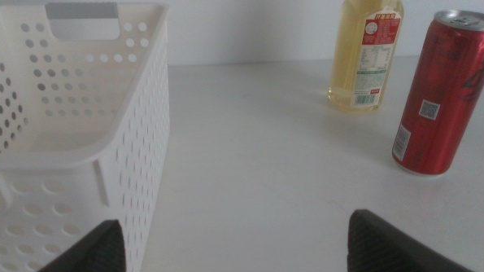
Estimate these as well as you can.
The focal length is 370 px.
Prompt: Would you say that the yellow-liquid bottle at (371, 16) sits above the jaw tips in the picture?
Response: Yes.

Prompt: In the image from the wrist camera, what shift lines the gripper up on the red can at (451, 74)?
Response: Right by 7.0 inches, up by 0.6 inches.

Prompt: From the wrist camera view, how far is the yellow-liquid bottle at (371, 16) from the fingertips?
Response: 14.0 inches.

